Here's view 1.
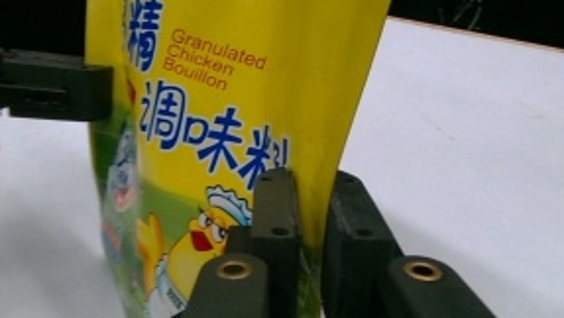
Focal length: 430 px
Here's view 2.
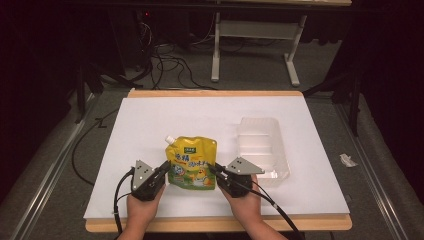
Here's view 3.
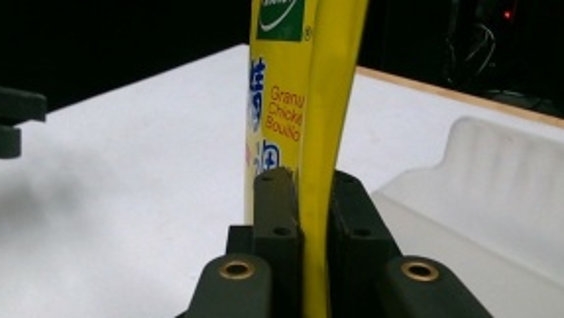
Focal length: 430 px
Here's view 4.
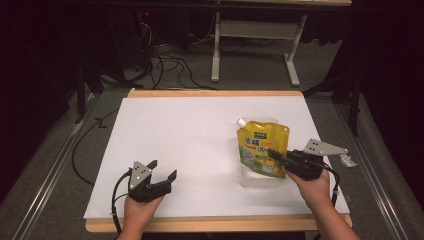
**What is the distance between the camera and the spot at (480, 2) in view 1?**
171.2 cm

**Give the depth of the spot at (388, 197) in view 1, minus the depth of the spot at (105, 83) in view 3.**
-78.3 cm

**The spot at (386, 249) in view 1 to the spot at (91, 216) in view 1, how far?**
22.9 cm

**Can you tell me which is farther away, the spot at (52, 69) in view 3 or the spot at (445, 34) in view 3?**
The spot at (445, 34) in view 3

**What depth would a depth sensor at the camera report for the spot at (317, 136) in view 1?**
9.5 cm

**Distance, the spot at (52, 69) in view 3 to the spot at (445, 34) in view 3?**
125.5 cm

